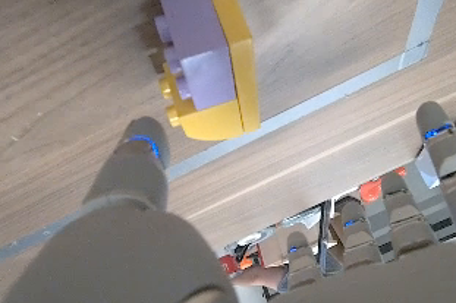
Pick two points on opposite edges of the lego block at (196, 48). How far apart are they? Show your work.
Physical span ≈ 2.4 cm
Opposite edges: (166, 58), (225, 39)
Apparent span = sqrt((225 - 166)^2 + (58 - 39)^2) = 62 px
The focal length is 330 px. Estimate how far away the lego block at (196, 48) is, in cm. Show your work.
Depth = focal length * physical span / apparent span = 330 * 2.4 / 62 = 12.8 cm
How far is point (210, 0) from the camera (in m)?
0.13
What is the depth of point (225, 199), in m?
0.34
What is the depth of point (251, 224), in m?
0.45
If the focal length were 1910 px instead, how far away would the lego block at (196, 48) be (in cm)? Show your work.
Depth = focal length * physical span / apparent span = 1910 * 2.4 / 62 = 73.9 cm
